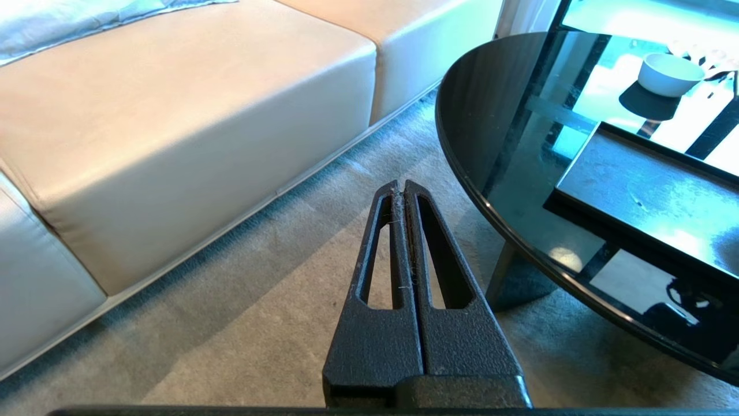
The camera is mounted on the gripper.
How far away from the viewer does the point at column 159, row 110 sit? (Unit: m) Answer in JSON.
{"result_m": 0.656}
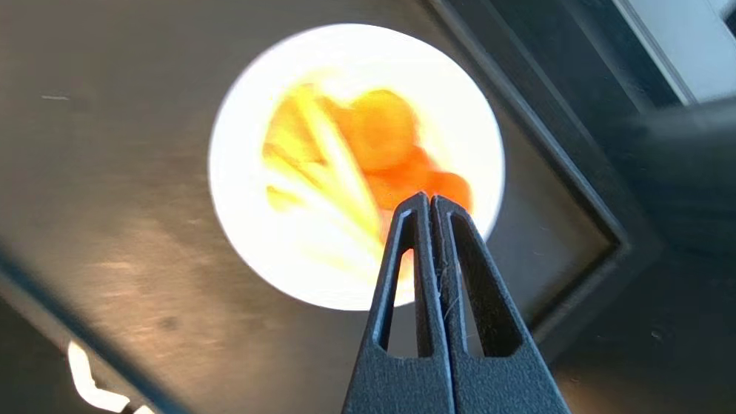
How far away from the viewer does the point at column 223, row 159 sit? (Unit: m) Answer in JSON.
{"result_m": 0.198}
